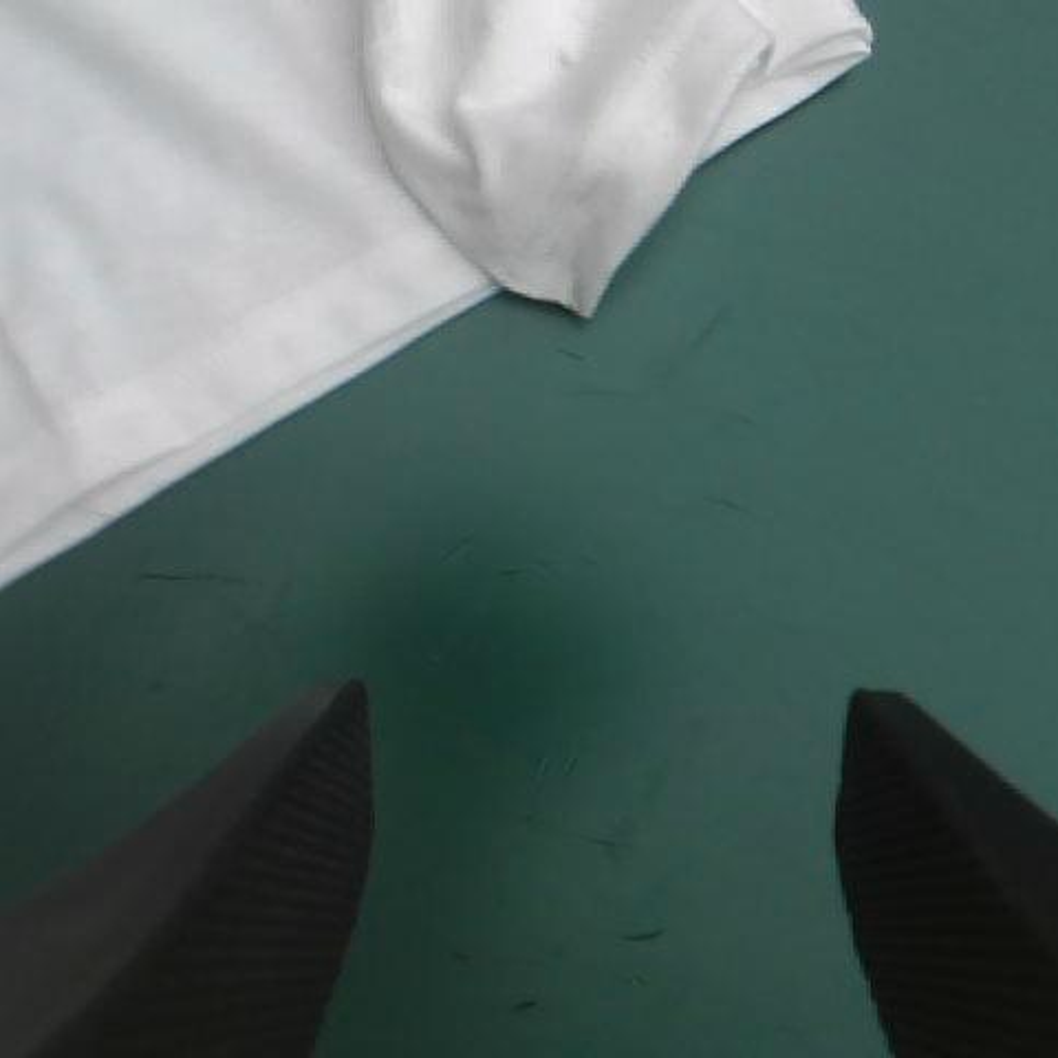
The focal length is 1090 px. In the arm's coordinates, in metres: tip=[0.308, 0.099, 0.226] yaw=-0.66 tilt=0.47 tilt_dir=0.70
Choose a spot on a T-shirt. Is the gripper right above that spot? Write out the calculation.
T-shirt: at (155, 243)
Spot straight below the gripper: (533, 666)
Gap right in the image: about -0.092 m
Gap up in the image: about 0.098 m
Image right, in the arm's axes = (cos(yaw), sin(yaw)) = (cos(-0.66), sin(-0.66)) = (0.790, -0.613)
Image up, in the arm's axes = (-sin(yaw), cos(yaw)) = (0.613, 0.790)
Move = gap right * image right + gap up * image up = -0.092 * (0.790, -0.613) + 0.098 * (0.613, 0.790) = (-0.013, 0.134) m
Target = tip + move = (0.308, 0.099) + (-0.013, 0.134) = (0.295, 0.233) m
Length of the move = sqrt((-0.013)^2 + 0.134^2) = 0.135 m
Lined up (within 0.02 m)? 0.135 >= 0.02, so no
